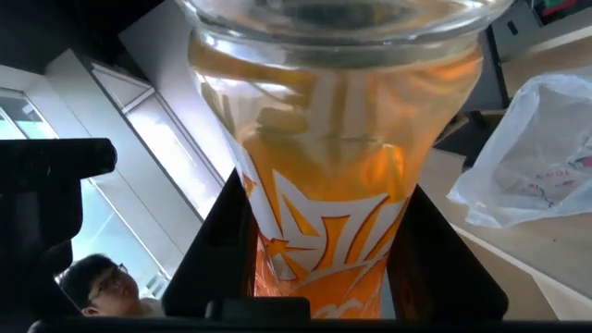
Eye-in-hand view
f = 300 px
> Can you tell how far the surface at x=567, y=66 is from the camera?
71.8 cm
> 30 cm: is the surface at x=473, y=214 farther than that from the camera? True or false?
True
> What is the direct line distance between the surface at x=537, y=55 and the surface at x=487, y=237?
53.7 cm
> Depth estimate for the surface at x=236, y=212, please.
9.1 cm
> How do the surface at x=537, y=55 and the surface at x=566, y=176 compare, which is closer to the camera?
The surface at x=566, y=176
